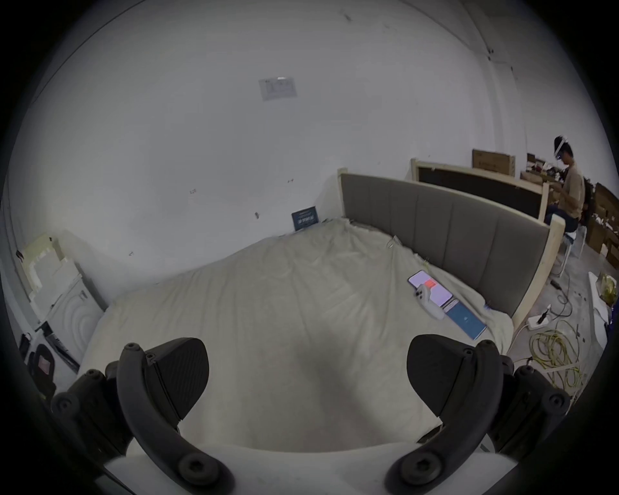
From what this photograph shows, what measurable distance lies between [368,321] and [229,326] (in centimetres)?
48.1

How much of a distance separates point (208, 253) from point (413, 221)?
120.5cm

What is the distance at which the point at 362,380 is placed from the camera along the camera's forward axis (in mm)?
362

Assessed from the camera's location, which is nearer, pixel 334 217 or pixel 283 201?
pixel 283 201

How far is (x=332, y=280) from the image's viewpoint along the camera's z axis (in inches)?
27.54

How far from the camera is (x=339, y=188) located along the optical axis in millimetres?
1260

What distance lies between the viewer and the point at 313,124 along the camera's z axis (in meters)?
1.029

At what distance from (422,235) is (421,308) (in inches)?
11.44

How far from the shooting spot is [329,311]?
22.69 inches

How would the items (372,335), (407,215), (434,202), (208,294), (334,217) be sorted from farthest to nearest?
1. (334,217)
2. (208,294)
3. (407,215)
4. (434,202)
5. (372,335)

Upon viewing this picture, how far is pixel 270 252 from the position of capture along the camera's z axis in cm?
101.4

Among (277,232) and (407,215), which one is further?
(277,232)

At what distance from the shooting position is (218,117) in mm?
812

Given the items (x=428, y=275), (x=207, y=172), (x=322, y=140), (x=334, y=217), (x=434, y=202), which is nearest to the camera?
(x=434, y=202)

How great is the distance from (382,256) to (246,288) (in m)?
0.610

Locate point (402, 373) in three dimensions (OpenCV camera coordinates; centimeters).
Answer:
(22.9, 31.1, 34.7)

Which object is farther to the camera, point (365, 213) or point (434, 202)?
point (365, 213)

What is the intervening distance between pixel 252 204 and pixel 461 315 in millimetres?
1191

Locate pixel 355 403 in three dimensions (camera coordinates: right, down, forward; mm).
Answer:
(106, 360, 313)

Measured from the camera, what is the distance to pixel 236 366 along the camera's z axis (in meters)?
0.443

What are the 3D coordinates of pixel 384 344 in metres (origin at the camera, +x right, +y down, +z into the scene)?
(0.204, 0.263, 0.432)

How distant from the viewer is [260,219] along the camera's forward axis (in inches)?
45.89

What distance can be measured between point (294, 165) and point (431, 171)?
1.199m
